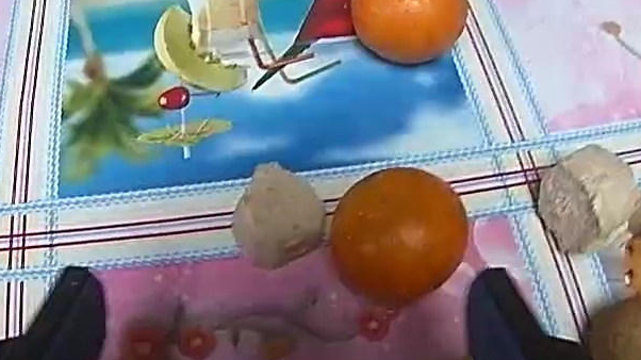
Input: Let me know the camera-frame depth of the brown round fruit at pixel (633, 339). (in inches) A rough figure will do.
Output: 5 in.
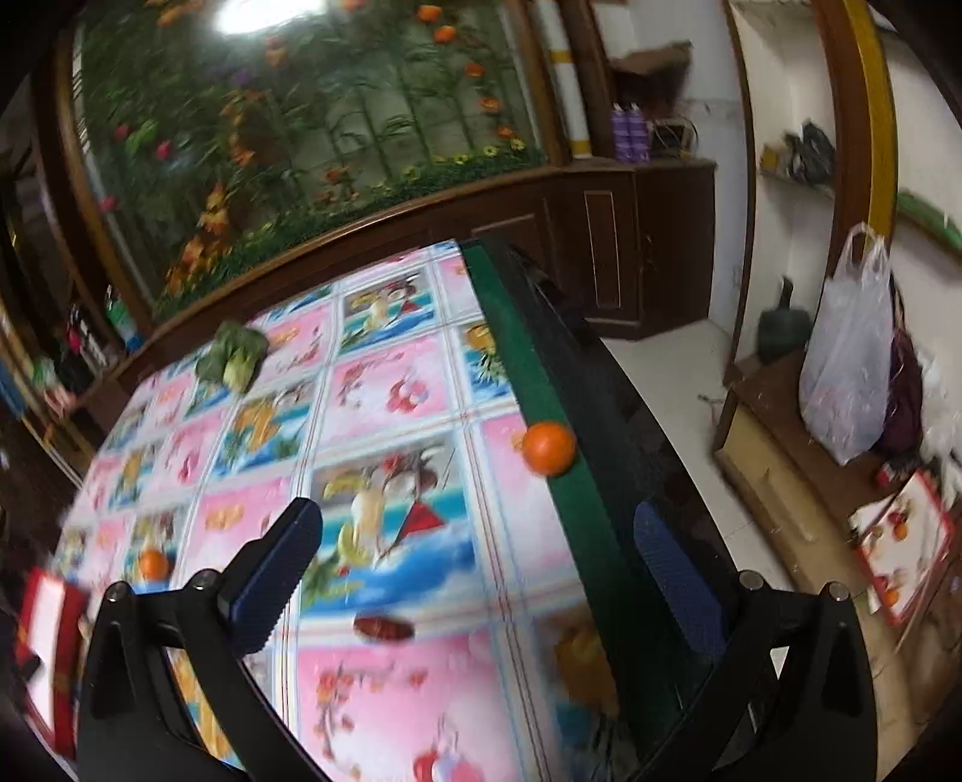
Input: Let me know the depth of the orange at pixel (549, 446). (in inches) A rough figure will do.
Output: 8 in.
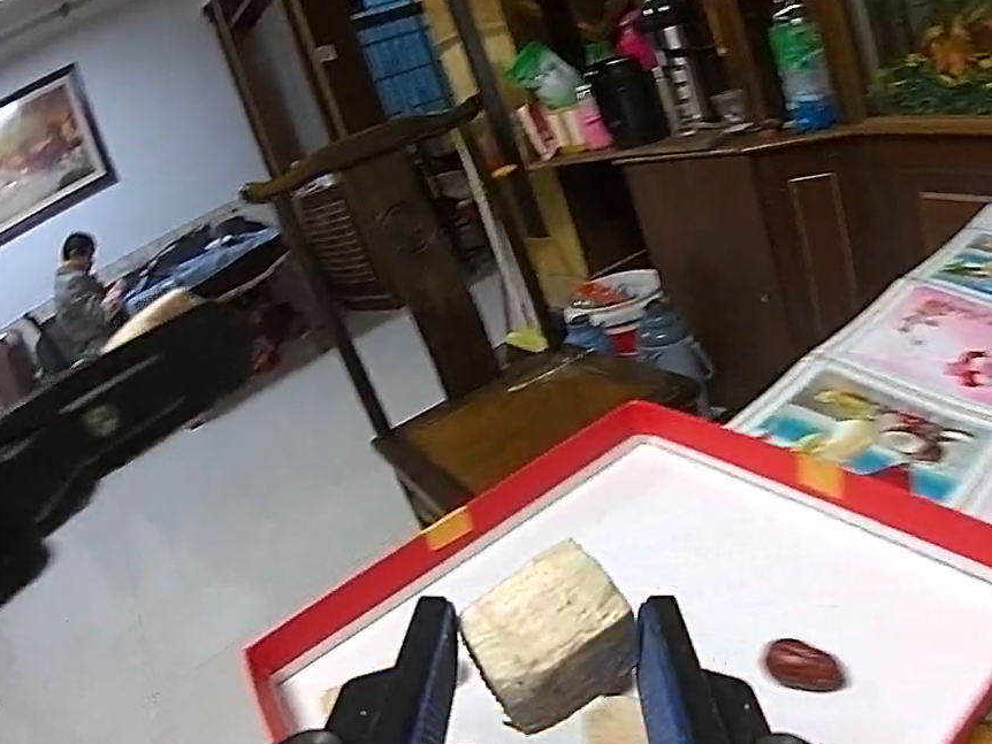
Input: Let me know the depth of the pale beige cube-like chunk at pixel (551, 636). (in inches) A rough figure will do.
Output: 4 in.
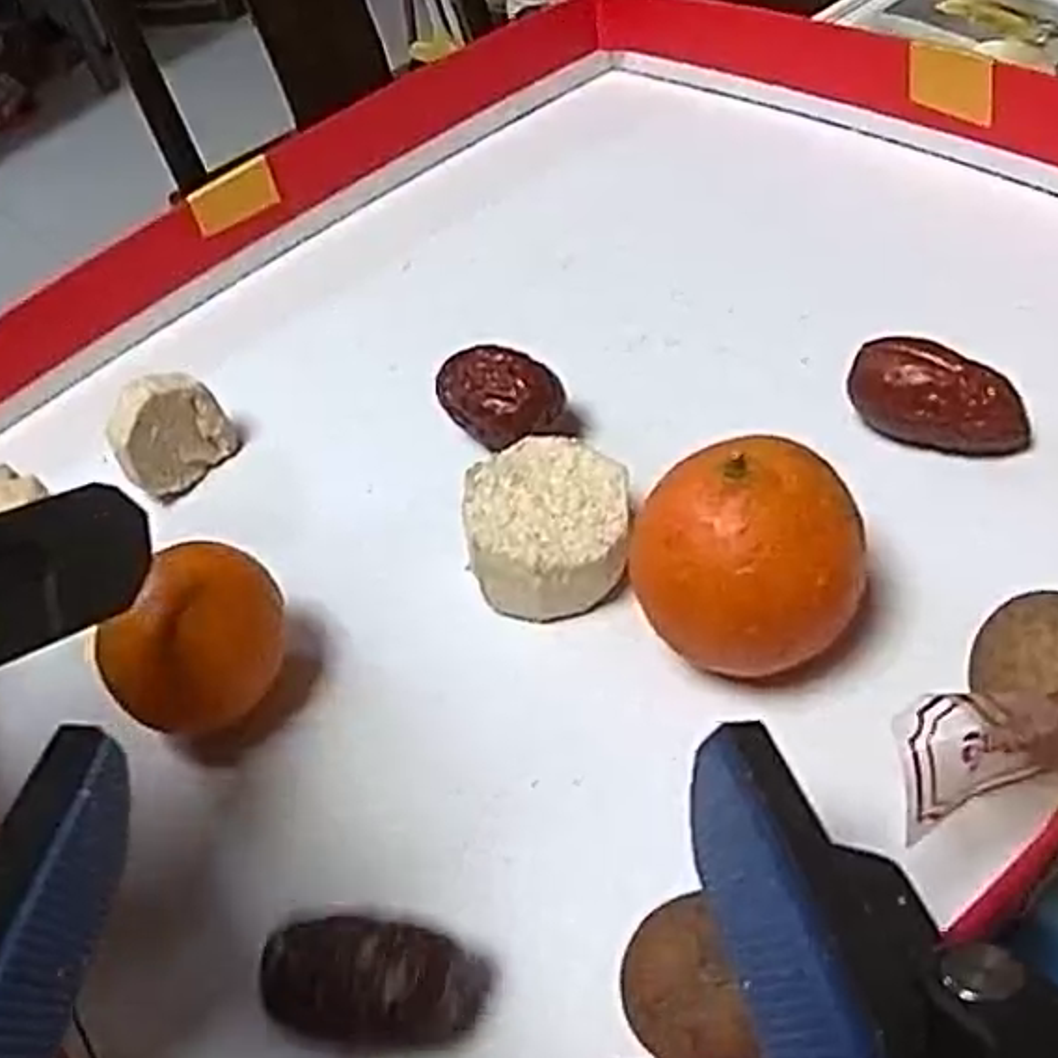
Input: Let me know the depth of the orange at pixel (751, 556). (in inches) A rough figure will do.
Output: 6 in.
